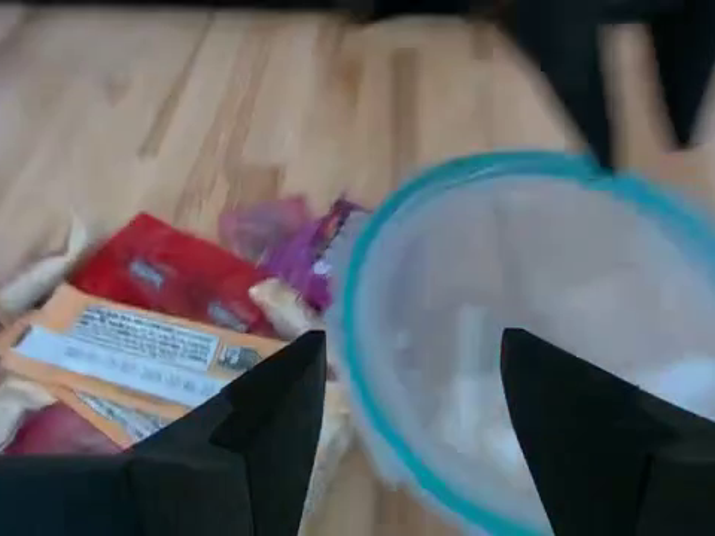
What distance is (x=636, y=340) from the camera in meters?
0.251

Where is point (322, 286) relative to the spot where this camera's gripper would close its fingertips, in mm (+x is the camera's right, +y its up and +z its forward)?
(-32, 9, 151)

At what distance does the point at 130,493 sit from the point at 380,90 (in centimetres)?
37.2

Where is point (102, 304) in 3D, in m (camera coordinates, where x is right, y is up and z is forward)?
(-0.136, -0.019, 0.260)

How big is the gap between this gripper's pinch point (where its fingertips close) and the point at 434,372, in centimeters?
14.0

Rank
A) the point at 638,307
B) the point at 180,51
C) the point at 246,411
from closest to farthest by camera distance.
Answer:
the point at 246,411
the point at 638,307
the point at 180,51

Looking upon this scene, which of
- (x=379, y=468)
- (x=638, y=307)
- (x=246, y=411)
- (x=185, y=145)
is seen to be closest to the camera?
(x=246, y=411)

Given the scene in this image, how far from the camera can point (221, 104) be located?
0.365 meters

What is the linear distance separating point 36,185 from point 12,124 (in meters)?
0.073

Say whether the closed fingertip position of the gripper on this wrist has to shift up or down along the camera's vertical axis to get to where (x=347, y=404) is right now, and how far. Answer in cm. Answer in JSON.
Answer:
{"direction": "down", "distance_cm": 4.5}

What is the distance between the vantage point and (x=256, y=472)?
0.061 m

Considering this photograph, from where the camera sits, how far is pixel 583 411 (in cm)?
7.1

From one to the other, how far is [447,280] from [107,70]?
32.4 centimetres

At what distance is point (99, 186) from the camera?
0.321m

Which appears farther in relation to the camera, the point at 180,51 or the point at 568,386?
the point at 180,51

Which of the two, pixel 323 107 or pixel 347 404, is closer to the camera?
pixel 347 404

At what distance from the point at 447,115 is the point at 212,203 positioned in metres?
0.179

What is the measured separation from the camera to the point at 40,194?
1.042 ft

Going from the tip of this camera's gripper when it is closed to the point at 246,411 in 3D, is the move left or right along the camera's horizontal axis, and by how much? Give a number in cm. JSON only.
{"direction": "left", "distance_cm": 2.9}

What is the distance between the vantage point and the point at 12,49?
0.410 meters

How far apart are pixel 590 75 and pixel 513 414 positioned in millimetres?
115

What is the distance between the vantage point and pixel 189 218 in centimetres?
30.4

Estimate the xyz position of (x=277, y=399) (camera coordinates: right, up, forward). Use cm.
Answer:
(-1.2, -1.9, 7.1)

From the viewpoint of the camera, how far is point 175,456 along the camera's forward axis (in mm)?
56

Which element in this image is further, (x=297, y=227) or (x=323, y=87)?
(x=323, y=87)

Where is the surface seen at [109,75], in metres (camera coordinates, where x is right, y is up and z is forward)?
(-0.197, 0.154, 0.388)

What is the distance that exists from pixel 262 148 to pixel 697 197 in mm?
292
